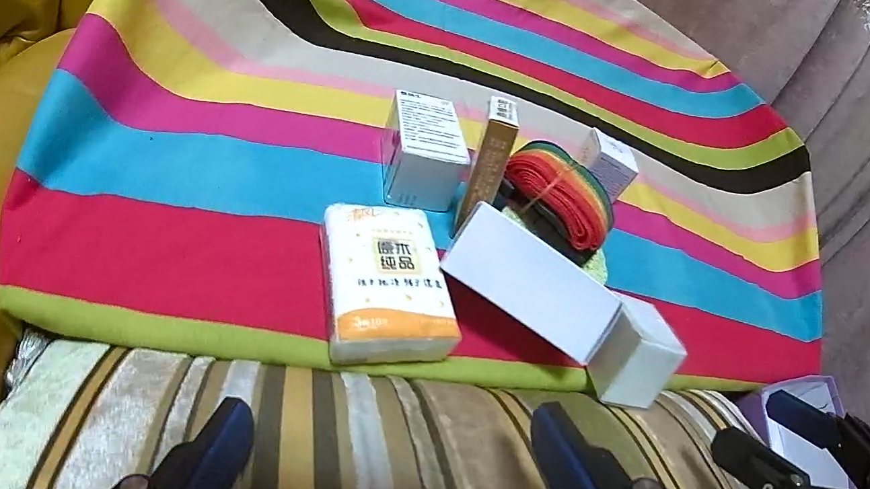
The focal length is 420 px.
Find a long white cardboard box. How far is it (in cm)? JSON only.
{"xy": [528, 291], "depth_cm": 17.5}
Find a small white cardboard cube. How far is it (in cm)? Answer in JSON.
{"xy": [636, 359], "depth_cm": 16.5}
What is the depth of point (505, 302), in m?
0.18
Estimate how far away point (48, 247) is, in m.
0.16
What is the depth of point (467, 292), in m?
0.21
